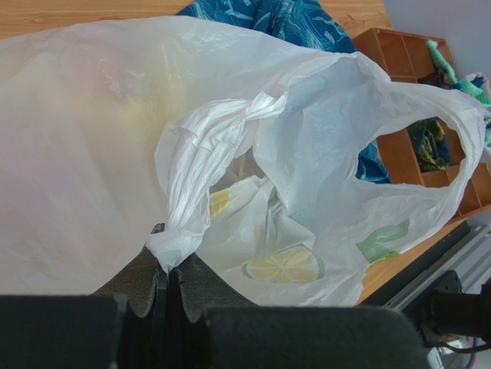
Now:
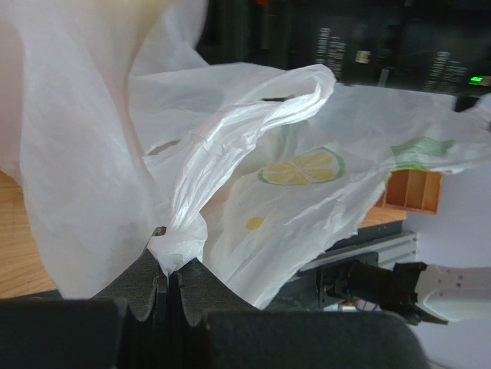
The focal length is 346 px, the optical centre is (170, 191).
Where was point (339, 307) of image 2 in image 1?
[438, 348]
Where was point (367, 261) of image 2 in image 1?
[447, 285]
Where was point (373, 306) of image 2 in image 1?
[476, 340]
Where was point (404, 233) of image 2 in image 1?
[474, 230]
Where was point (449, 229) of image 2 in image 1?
out of view
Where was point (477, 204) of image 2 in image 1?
out of view
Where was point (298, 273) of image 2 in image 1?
hidden
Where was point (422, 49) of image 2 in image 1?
moved
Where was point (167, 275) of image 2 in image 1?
on the gripper
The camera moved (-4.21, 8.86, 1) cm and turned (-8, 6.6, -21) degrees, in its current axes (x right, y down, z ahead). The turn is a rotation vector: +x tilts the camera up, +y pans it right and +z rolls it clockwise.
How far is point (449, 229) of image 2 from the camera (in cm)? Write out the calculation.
In image 1: out of view, so can't triangulate
Depth by eye: about 74.9 cm
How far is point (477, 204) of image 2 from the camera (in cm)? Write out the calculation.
In image 1: out of view, so can't triangulate
Depth by eye: about 70.6 cm
